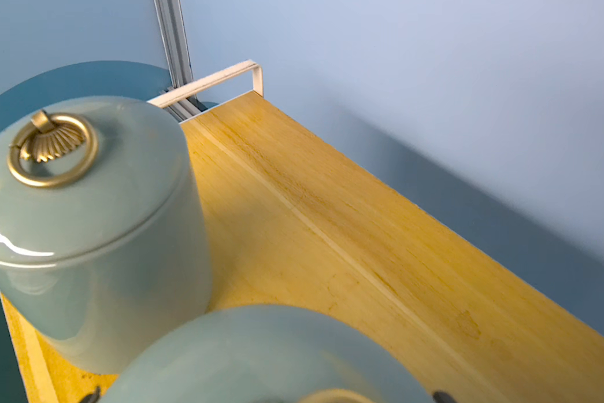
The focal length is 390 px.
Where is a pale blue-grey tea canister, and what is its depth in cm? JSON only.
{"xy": [78, 217], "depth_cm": 11.0}
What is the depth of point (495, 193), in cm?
35.5
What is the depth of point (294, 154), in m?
0.249
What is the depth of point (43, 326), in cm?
13.7
